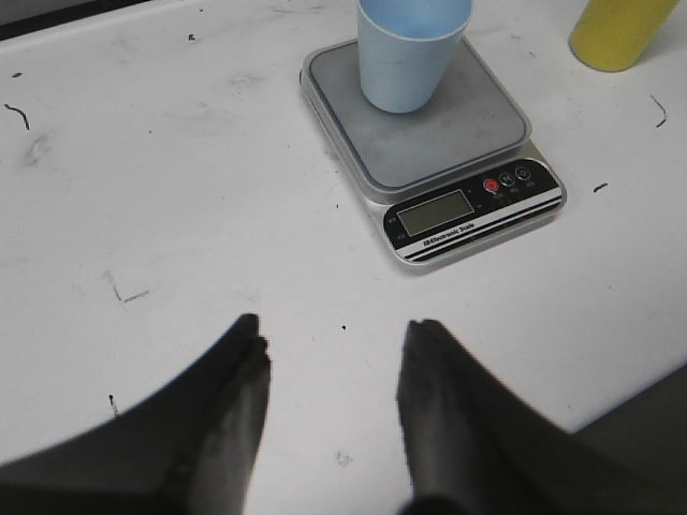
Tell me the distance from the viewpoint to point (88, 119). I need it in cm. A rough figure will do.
43 centimeters
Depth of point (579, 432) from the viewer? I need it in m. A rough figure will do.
0.34 meters
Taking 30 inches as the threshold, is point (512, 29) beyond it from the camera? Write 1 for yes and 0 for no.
0
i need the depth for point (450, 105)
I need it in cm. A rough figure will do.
41 centimeters
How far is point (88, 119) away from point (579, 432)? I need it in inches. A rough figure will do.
17 inches
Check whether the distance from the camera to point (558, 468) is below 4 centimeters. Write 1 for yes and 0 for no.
0
